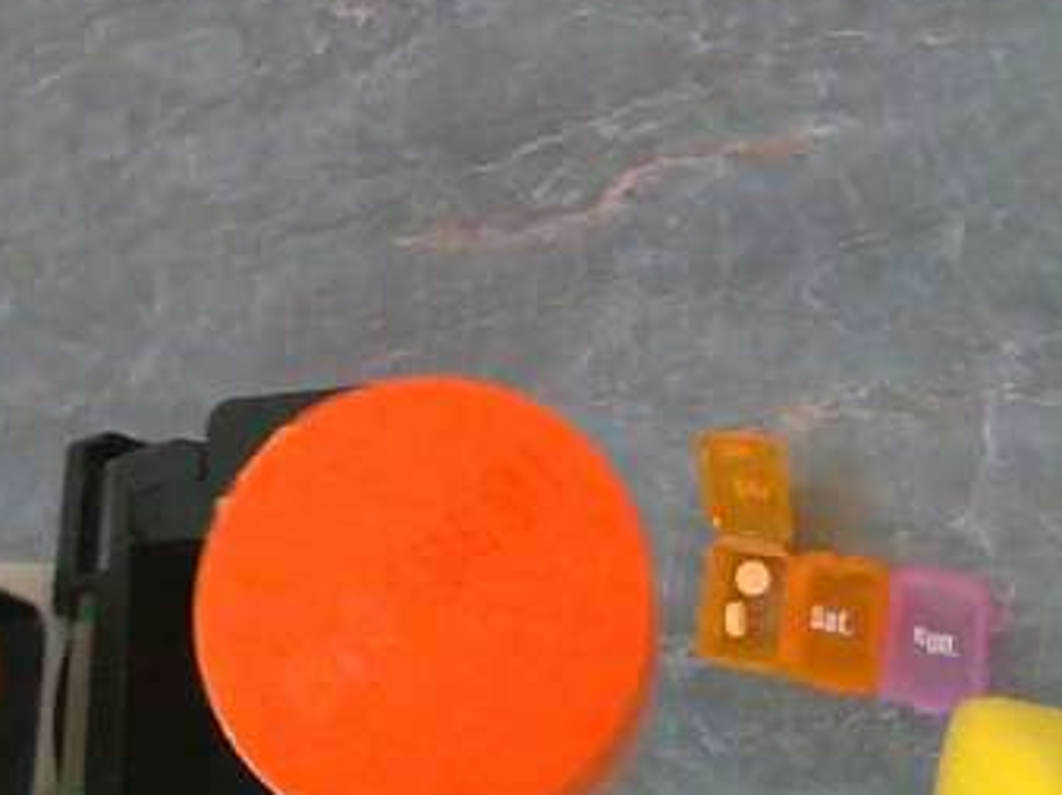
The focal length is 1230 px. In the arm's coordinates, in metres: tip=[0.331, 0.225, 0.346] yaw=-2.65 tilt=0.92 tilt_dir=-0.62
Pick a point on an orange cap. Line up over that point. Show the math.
Orange cap: at (425, 620)
Where the gripper would land: (640, 749)
Gap right in the picture ≈ -0.021 m
Gap up in the picture ≈ 0.014 m
Picture right, in the arm's axes = (cos(yaw), sin(yaw)) = (cos(-2.65), sin(-2.65)) = (-0.882, -0.472)
Picture up, in the arm's axes = (-sin(yaw), cos(yaw)) = (0.472, -0.882)
Move = gap right · picture right + gap up · picture up = -0.021 · (-0.882, -0.472) + 0.014 · (0.472, -0.882) = (0.025, -0.002) m
Goal = tip + move = (0.331, 0.225) + (0.025, -0.002) = (0.356, 0.223) m
Distance to move = √(0.025² + (-0.002)²) = 0.025 m
Lined up before the move (within 0.02 m)? 0.025 ≥ 0.02, so no
